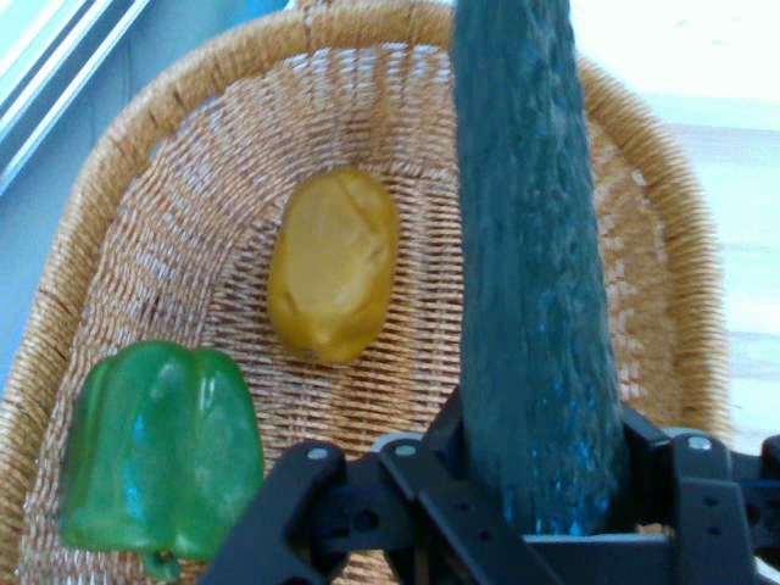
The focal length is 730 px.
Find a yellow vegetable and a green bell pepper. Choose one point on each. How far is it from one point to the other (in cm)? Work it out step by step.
Yellow vegetable: at (336, 240), depth ~ 30.5 cm
Green bell pepper: at (161, 475), depth ~ 25.6 cm
Difference across the image ~ 10.2 cm
Depth difference = 30.5 - 25.6 = 4.9 cm
Distance = sqrt(difference across the image**2 + depth difference**2) = sqrt(10.2**2 + 4.9**2) = 11.3 cm
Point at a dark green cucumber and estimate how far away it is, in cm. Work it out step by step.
Position in the image: (545, 444)
Edge pixels: (464, 273), (599, 259)
Apparent size = sqrt((599 - 464)**2 + (273 - 259)**2) = 136 px
True size ~ 2.7 cm
Depth = focal length * true size / apparent size = 730 * 2.7 / 136 = 14.5 cm
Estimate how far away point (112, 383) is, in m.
0.271
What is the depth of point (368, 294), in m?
0.303
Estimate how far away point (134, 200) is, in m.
0.334
